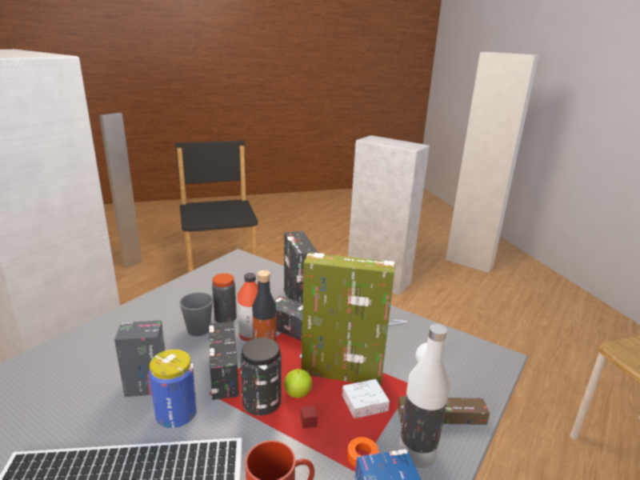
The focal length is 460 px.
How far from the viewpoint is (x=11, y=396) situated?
3.418 feet

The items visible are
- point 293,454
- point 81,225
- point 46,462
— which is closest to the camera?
point 293,454

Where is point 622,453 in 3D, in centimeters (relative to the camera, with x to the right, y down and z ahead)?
(122.1, 85.9, 187.4)

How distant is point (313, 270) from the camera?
3.333ft

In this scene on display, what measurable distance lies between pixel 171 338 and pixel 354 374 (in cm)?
50.8

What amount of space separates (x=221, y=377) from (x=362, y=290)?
367mm

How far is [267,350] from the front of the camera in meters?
0.98

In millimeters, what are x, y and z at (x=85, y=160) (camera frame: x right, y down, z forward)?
(-843, -286, 1669)

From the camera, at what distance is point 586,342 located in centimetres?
255.3

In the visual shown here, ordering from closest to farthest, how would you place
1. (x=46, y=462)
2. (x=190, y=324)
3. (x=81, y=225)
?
(x=46, y=462) < (x=190, y=324) < (x=81, y=225)

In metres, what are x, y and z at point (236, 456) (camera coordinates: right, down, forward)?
(-0.162, 0.420, 0.902)

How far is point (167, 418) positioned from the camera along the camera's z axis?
95.9 centimetres

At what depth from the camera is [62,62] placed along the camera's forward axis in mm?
1517

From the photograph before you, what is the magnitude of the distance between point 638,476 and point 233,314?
168.5cm

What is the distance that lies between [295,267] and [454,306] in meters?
1.79

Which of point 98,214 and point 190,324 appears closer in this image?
point 190,324

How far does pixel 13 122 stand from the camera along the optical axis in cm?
144.6

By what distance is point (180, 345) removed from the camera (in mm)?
1229

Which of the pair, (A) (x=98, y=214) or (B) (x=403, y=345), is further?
(A) (x=98, y=214)

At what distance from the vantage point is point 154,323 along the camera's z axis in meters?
1.04

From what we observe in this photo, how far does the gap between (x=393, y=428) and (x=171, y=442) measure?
0.46 m

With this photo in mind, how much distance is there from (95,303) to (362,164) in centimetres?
162.4
